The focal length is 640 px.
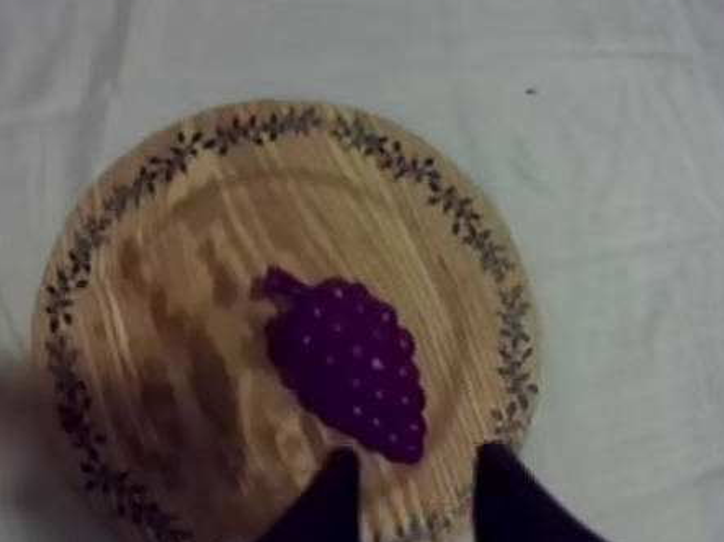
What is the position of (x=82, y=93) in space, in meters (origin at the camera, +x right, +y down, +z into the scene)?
(-0.208, -0.131, 0.424)

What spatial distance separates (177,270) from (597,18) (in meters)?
0.417

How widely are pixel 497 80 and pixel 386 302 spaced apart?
0.203 m

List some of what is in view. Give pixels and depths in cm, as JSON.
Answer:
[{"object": "grapes", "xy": [344, 363], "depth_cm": 37.3}, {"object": "board", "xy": [185, 301], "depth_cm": 40.0}]

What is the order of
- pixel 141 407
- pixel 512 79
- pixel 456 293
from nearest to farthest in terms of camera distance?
pixel 141 407
pixel 456 293
pixel 512 79

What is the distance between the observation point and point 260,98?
444 mm

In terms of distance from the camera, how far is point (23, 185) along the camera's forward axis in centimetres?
40.1

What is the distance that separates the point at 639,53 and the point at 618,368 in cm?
28.8

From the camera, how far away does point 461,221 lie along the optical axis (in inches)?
17.16

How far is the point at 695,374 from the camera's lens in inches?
17.27

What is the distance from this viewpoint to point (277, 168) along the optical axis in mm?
432

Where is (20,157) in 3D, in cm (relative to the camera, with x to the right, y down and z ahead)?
(-24.8, -8.3, 40.5)

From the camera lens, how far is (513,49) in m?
0.487

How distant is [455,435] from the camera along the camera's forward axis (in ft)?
1.307

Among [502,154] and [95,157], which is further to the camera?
[502,154]

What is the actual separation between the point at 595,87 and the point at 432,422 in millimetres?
308

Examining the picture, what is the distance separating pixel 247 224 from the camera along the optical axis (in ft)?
1.376

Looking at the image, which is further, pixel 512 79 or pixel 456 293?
pixel 512 79
